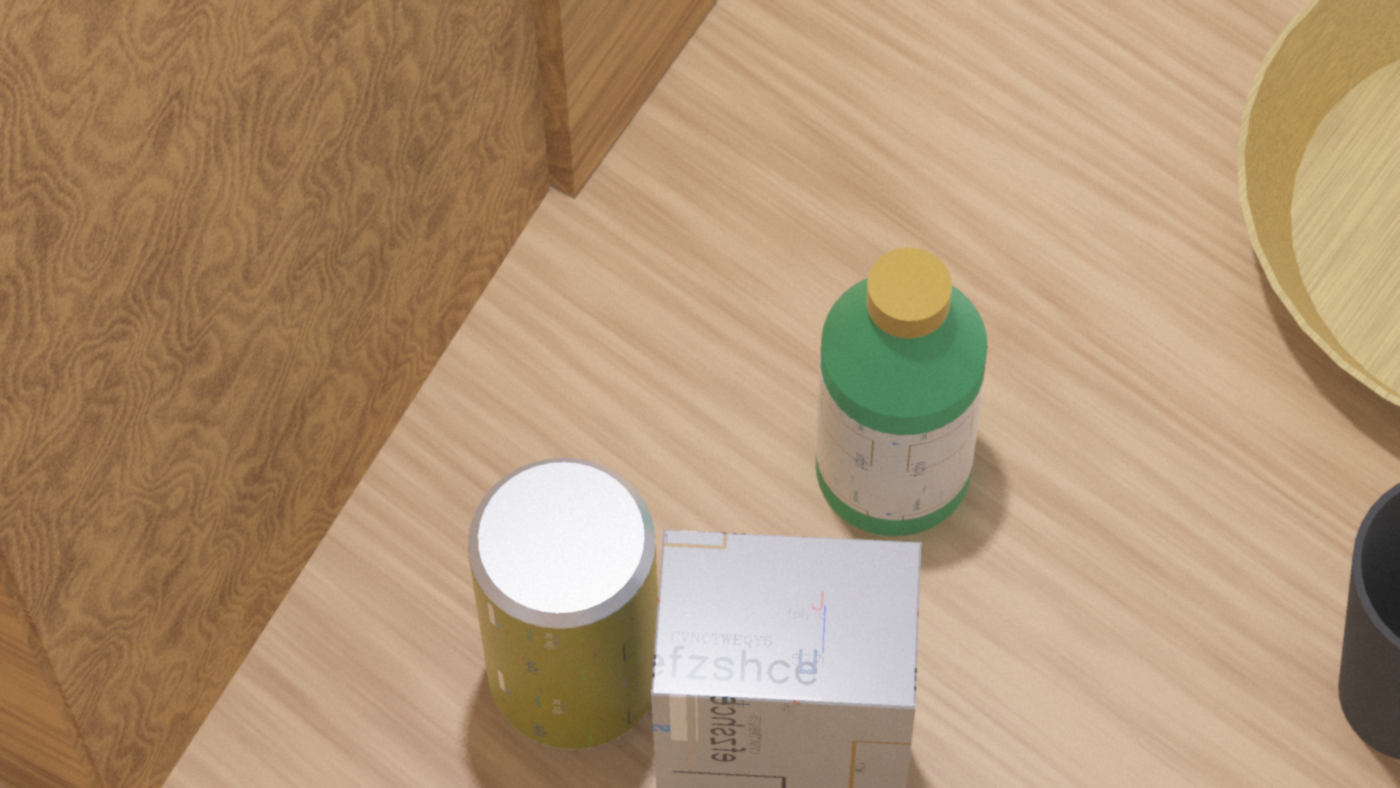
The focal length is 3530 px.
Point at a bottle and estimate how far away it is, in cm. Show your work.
Position in the image: (899, 396)
Endpoints: (819, 382), (980, 401)
Size in the image = sqrt((980 - 819)^2 + (401 - 382)^2) = 162 px
True size: about 5.9 cm
Distance from the camera = focal length * true size / size in the image = 3530 * 5.9 / 162 = 128.6 cm
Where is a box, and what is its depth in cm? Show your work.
Position in the image: (784, 661)
Endpoints: (654, 658), (916, 668)
Size in the image = sqrt((916 - 654)^2 + (668 - 658)^2) = 262 px
True size: about 8.7 cm
Distance from the camera = focal length * true size / size in the image = 3530 * 8.7 / 262 = 117.2 cm
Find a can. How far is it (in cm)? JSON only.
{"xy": [566, 601], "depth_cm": 122.5}
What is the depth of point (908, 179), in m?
1.445
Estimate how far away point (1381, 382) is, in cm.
138.9
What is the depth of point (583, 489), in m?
1.245
